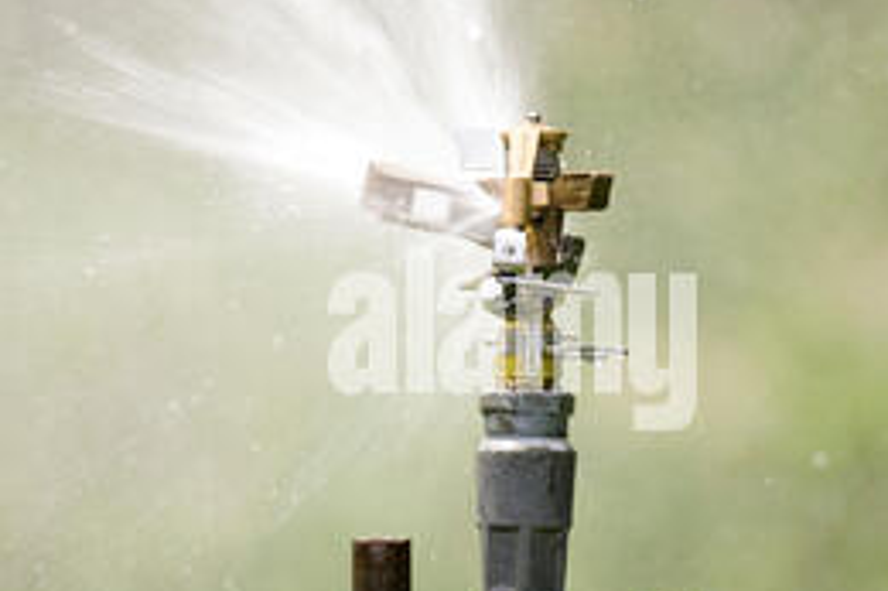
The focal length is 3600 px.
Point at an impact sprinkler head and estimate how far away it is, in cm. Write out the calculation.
Location: (507, 234)
Opposite edges: (466, 131), (555, 387)
Size in pixels = √((555 − 466)² + (387 − 131)²) = 271 px
Actual size ≈ 11.2 cm
Distance from the camera = focal length × actual size / size in pixels = 3600 × 11.2 / 271 = 148.8 cm
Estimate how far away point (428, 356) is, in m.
1.840
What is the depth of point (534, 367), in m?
1.491
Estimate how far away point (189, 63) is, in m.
1.843
